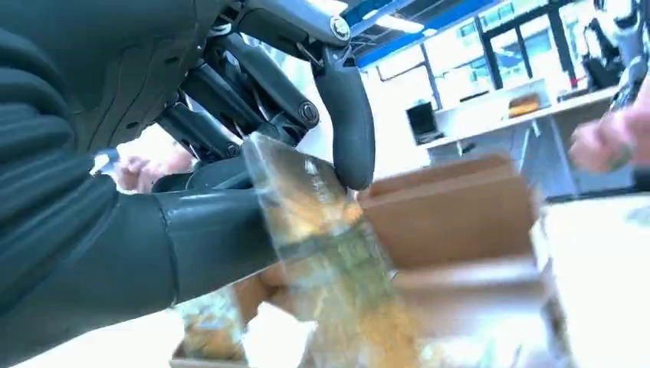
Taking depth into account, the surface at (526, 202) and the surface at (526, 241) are 2.7 centimeters apart.
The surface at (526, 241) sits 21.0 centimeters from the camera.
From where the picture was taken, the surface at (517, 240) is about 21.3 centimeters away.
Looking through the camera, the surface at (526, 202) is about 20.2 centimeters away.
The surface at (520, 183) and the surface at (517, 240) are 3.8 centimeters apart.
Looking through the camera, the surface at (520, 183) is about 20.2 centimeters away.
